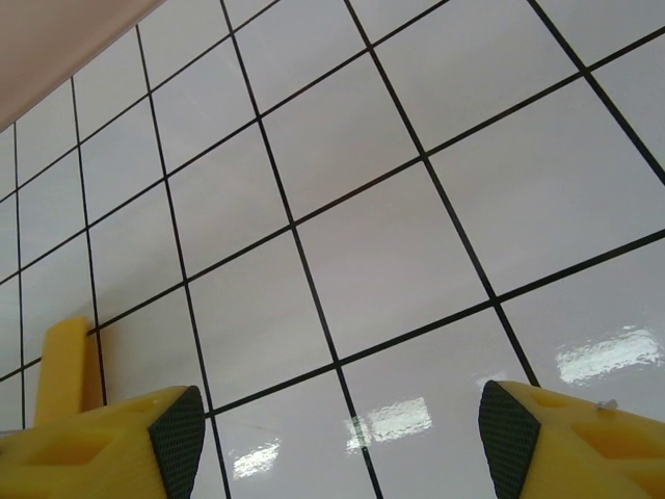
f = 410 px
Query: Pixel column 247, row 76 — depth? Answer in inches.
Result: The camera is 13.5 in from pixel column 247, row 76.
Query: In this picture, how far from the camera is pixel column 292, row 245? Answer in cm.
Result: I'd estimate 28.5 cm.
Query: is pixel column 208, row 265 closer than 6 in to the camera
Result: No.
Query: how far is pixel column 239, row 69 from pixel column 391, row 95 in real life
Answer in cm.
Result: About 14.5 cm, straight-line.
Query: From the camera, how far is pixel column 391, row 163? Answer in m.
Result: The depth is 0.269 m.
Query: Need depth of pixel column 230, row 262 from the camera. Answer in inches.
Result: Maybe 12.0 in.
